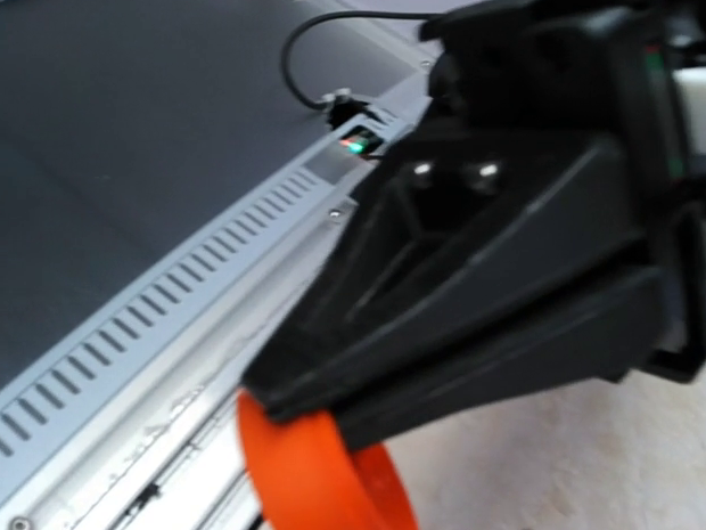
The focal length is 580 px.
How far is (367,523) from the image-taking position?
92 millimetres

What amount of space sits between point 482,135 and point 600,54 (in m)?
0.035

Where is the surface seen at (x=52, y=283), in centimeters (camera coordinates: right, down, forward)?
(-16.1, 1.0, 29.0)

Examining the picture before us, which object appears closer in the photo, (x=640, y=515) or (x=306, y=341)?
(x=306, y=341)

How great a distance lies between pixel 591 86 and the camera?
0.319 ft

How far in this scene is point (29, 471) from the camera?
0.742 feet

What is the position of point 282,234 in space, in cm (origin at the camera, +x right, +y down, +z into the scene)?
(-4.6, -2.0, 37.8)

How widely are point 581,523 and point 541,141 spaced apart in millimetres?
295

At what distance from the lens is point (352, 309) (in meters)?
0.117

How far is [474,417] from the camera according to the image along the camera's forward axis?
34.2cm

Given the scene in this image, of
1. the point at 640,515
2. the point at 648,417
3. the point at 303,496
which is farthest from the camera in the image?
the point at 648,417

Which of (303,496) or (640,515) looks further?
(640,515)

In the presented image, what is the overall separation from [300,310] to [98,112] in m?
0.340

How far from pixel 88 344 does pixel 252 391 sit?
209mm

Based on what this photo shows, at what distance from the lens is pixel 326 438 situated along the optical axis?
9.6cm

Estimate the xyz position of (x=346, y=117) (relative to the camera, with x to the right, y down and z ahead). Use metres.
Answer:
(-0.005, -0.129, 0.503)

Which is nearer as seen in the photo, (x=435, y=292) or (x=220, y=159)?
(x=435, y=292)

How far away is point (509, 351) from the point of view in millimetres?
101

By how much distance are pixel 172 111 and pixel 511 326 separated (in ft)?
1.229

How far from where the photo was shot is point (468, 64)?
0.409 ft

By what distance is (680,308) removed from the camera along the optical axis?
0.119 meters

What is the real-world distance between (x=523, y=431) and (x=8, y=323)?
30.2cm

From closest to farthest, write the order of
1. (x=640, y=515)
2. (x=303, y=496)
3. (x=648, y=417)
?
1. (x=303, y=496)
2. (x=640, y=515)
3. (x=648, y=417)
